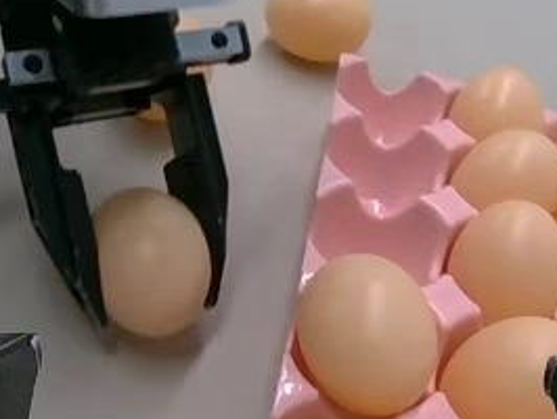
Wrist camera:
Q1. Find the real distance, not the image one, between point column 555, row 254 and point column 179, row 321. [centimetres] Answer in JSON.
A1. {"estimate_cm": 12.5}

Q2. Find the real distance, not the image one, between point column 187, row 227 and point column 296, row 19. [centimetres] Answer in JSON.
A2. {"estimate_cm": 15.9}

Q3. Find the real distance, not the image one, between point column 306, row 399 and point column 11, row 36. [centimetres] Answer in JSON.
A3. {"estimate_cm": 13.9}

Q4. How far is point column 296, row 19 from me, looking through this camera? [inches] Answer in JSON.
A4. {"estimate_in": 15.3}

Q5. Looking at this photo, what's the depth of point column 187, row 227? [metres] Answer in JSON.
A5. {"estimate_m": 0.262}

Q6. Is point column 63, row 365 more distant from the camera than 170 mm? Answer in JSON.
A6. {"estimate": true}

